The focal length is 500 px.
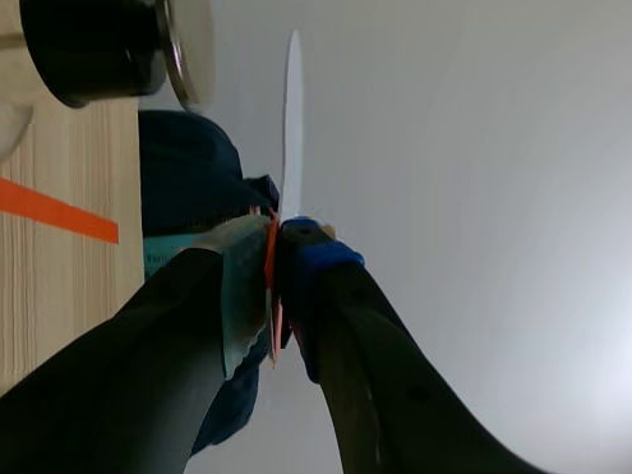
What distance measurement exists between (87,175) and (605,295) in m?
1.35

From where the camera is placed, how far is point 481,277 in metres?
1.28

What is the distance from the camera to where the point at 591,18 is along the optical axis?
907 millimetres

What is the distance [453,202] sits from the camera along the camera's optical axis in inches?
44.92

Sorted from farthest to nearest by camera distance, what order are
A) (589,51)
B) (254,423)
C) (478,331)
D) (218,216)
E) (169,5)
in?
(254,423)
(478,331)
(589,51)
(218,216)
(169,5)

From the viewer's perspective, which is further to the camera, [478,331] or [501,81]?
[478,331]

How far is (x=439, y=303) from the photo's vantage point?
133.5cm

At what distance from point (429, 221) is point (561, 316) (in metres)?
0.52

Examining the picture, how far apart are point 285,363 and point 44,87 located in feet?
4.51

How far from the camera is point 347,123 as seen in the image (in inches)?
40.21

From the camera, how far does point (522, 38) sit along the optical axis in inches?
36.52

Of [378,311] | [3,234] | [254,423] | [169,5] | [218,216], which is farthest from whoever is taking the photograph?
[254,423]

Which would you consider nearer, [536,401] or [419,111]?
[419,111]

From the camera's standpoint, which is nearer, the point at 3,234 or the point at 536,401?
the point at 3,234

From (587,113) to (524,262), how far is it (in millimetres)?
400

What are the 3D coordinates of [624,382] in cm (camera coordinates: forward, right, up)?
(155.6, 97.3, -45.9)

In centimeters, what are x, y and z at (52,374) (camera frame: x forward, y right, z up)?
(6.7, -3.5, -1.8)

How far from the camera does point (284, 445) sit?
1.70 metres

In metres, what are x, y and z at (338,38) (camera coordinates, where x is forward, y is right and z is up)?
(0.919, 0.043, 0.369)

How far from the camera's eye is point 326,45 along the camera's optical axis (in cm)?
92.7

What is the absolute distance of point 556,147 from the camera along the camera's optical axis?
1061 millimetres

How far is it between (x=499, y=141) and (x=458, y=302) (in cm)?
47.0

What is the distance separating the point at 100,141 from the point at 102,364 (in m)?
0.41
